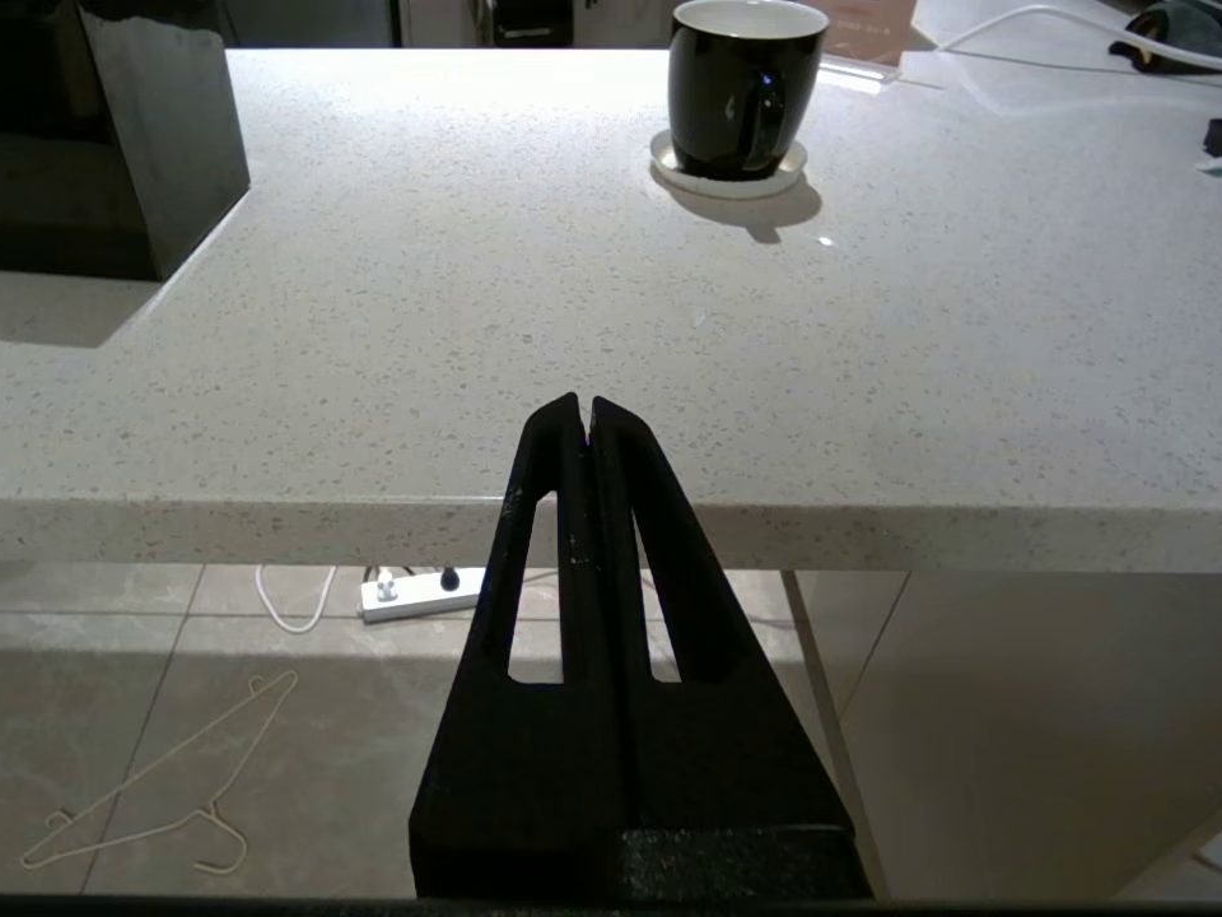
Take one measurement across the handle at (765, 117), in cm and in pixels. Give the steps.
True size: about 5.5 cm
Endpoints: (762, 167), (769, 74)
Apparent size = sqrt((769 - 762)^2 + (167 - 74)^2) = 93 px
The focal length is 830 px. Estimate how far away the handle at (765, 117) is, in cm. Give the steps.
Distance from the camera = focal length * true size / apparent size = 830 * 5.5 / 93 = 49.1 cm
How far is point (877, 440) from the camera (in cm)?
35.8
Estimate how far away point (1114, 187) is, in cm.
54.4
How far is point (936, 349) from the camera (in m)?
0.408
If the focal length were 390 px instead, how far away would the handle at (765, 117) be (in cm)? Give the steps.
Distance from the camera = focal length * true size / apparent size = 390 * 5.5 / 93 = 23.1 cm
